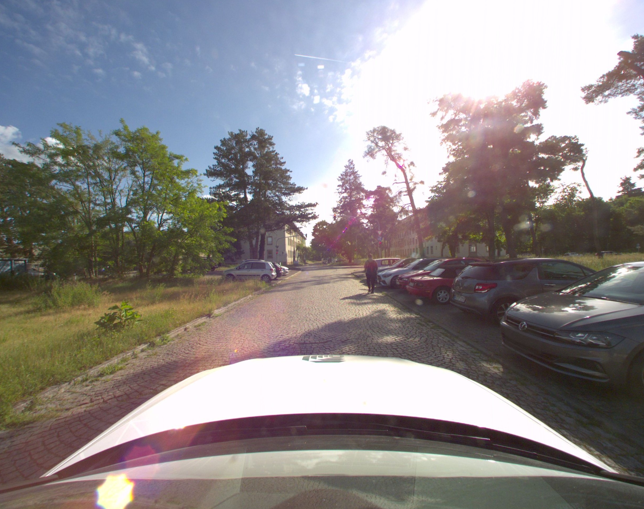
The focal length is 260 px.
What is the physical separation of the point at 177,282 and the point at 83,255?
16.3ft

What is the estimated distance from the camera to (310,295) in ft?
34.6

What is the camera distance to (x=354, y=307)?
309 inches

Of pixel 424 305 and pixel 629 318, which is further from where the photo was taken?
pixel 424 305

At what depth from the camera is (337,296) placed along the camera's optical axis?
1021 cm

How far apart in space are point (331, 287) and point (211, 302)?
21.3ft

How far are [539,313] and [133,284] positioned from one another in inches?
660

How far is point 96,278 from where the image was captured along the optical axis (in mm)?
14703

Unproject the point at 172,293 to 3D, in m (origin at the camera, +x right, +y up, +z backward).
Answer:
(-6.89, -1.76, -11.70)

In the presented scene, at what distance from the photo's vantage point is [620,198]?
8028cm

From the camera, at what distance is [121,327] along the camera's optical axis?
522 cm

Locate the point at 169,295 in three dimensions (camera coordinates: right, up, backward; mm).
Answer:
(-5825, -1555, -9648)

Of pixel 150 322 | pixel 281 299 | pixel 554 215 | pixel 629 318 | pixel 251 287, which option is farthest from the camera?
pixel 554 215

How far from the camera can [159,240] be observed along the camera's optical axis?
14.6 m

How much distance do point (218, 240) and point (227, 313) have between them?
33.5 feet

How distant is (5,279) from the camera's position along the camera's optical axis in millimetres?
12628

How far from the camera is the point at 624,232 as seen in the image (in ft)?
261

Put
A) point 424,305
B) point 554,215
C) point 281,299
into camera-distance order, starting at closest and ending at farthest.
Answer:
point 424,305
point 281,299
point 554,215

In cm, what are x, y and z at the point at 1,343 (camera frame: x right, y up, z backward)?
(-637, -174, -499)

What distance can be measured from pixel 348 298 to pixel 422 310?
3006mm

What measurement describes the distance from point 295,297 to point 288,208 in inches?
1219

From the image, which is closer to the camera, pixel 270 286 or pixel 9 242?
pixel 270 286

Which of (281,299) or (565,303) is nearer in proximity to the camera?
(565,303)
